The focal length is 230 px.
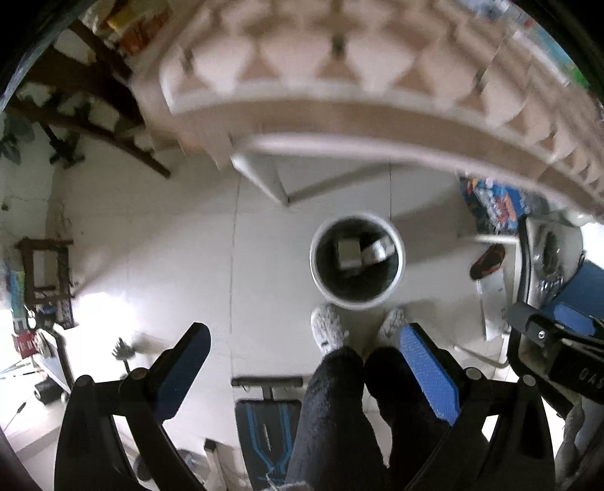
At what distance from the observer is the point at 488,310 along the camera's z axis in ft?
2.556

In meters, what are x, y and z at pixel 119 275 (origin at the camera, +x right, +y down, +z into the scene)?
(-0.953, 0.106, 0.912)

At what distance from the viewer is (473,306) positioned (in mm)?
806

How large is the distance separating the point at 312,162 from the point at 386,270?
1.711 ft

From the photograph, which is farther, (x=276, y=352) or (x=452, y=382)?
(x=276, y=352)

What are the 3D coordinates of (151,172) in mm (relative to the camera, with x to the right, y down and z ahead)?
(-766, -426, 920)

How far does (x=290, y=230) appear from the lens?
0.865 metres

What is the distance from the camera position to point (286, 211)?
869 mm

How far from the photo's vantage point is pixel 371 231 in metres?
0.674

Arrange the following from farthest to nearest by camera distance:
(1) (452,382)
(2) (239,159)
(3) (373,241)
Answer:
(3) (373,241) > (2) (239,159) > (1) (452,382)

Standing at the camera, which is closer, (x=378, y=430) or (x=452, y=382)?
(x=452, y=382)

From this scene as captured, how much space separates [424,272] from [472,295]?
0.299 m

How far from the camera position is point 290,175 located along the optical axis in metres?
0.875

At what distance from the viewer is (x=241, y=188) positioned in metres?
0.883

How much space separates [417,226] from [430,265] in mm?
169

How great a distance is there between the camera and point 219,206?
2.909 feet

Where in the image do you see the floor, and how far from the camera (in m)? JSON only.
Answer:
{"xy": [170, 246], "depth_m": 0.895}

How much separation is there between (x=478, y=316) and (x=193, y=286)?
1.299 m
